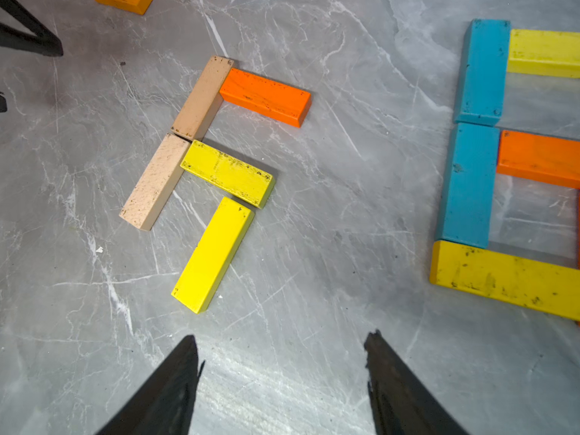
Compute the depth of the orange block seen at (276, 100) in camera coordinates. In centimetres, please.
24.4 cm
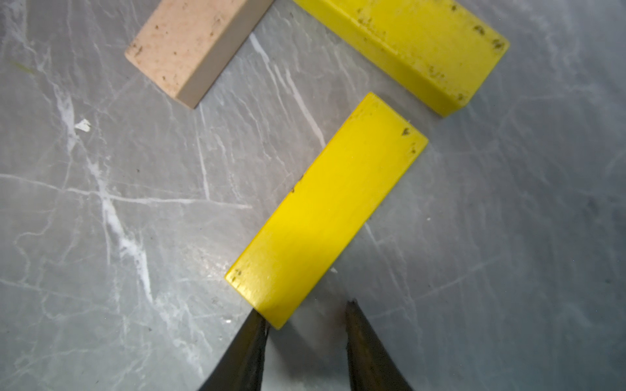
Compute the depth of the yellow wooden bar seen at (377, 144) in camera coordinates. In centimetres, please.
8.6 cm
